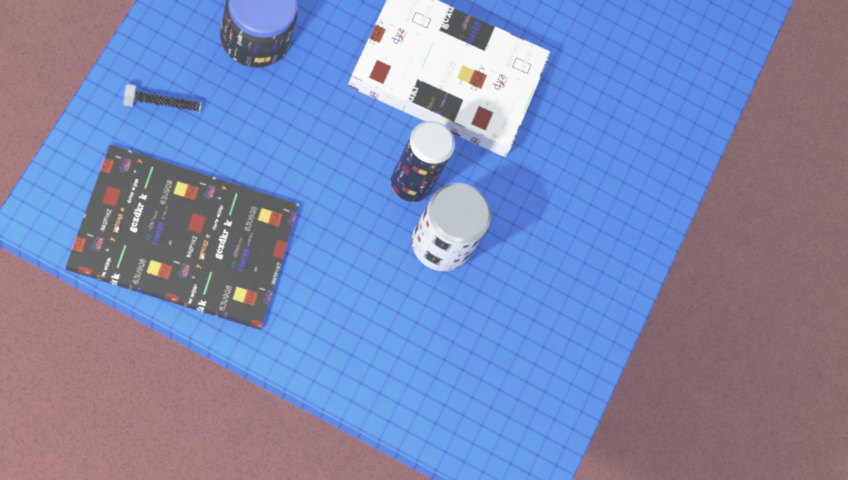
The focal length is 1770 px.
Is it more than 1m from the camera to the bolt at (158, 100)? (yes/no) Yes
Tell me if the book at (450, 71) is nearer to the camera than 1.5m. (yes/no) No
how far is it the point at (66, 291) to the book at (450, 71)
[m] Approx. 0.84m
